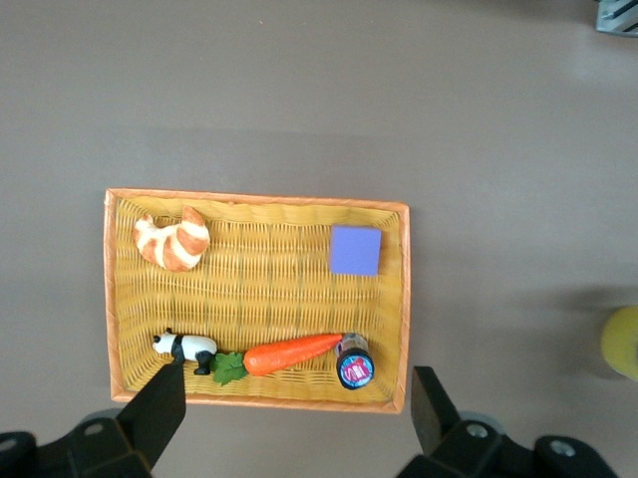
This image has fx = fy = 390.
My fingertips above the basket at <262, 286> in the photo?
No.
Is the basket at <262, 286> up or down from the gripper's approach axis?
Move down.
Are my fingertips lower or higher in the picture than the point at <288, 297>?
The fingertips are lower in the picture.
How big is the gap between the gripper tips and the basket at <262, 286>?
That's about 0.406 metres.
